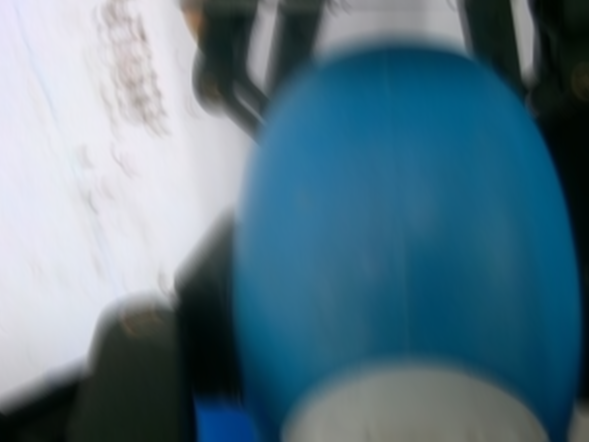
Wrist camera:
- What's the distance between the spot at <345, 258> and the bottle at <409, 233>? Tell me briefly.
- They're about 1.1 cm apart.
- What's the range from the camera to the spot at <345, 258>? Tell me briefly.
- The spot at <345, 258> sits about 6.7 cm away.
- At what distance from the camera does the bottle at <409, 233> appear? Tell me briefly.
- Looks like 6.6 cm.
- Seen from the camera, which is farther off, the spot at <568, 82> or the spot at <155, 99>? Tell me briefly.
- I think the spot at <155, 99>.
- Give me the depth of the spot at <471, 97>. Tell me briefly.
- Maybe 7.2 cm.
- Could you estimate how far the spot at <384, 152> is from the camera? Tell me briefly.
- 6.9 cm or so.
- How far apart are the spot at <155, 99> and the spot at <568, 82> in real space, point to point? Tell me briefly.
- Close to 23.7 cm.
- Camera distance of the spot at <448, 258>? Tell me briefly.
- That's 6.4 cm.
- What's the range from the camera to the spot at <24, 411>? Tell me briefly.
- 7.0 cm or so.
